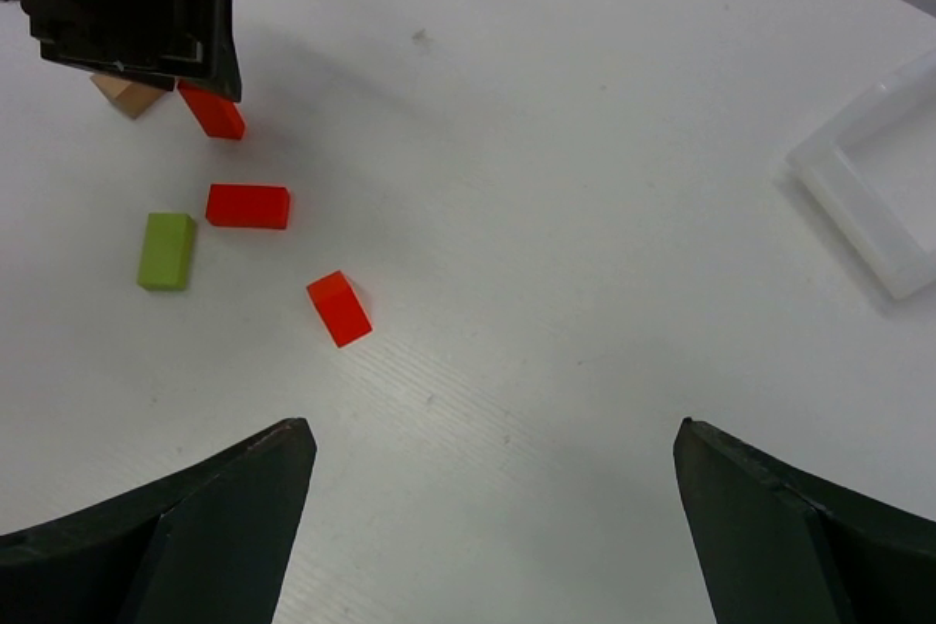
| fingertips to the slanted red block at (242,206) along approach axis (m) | 0.246 |
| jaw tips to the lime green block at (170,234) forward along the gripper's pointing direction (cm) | 22.6 |
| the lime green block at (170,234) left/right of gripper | left |
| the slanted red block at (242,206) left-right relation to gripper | left |
